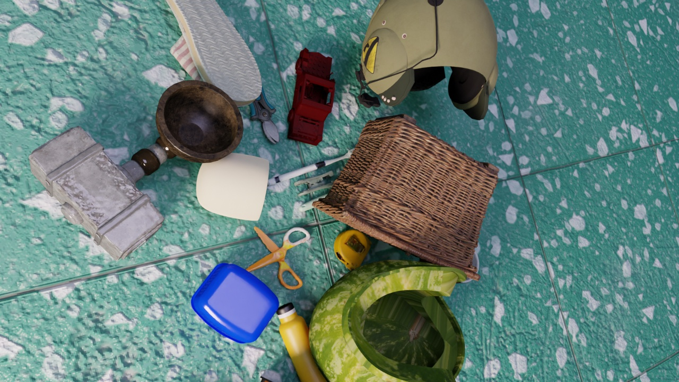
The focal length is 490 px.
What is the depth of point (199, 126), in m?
0.671
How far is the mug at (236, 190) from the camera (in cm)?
75.2
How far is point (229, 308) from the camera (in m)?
0.702
